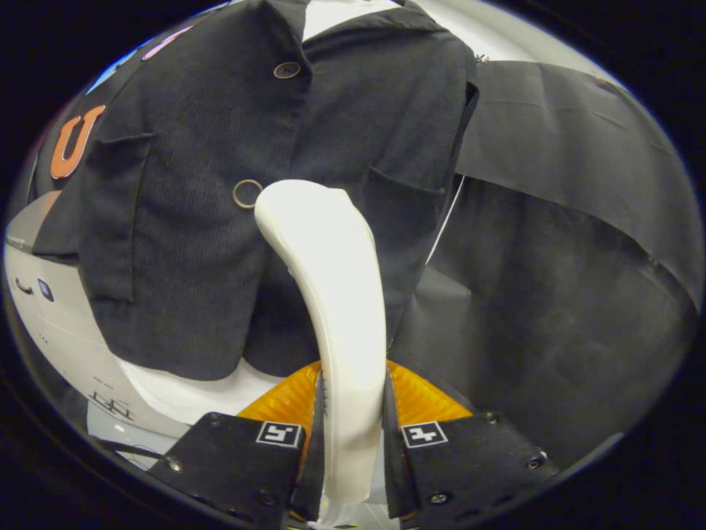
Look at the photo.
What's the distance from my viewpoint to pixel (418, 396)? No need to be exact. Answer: It's about 4 in away.
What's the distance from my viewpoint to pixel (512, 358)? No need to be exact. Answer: It's about 20 in away.
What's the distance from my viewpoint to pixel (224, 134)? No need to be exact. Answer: It's about 5 in away.
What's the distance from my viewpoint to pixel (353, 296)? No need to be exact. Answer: It's about 5 in away.
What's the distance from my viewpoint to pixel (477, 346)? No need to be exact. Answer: It's about 25 in away.
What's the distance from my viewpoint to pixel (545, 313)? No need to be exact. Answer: It's about 17 in away.
